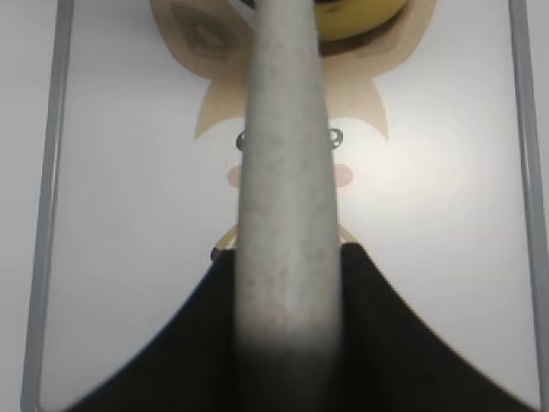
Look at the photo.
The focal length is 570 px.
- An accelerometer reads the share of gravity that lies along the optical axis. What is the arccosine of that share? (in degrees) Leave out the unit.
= 11
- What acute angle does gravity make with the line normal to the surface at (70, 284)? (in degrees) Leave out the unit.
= 1
